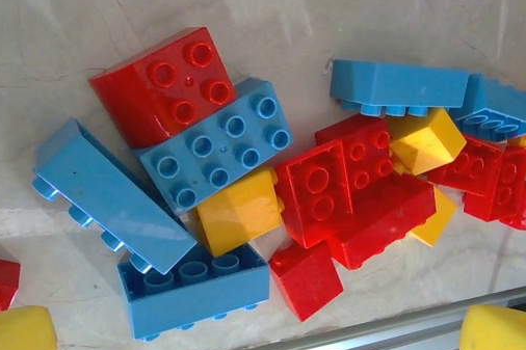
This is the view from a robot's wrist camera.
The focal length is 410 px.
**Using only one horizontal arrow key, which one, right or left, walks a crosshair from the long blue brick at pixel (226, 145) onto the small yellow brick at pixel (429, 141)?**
right

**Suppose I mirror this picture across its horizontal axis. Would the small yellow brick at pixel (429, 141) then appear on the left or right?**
right

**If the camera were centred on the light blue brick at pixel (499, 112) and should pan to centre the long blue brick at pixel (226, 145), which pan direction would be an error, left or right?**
right

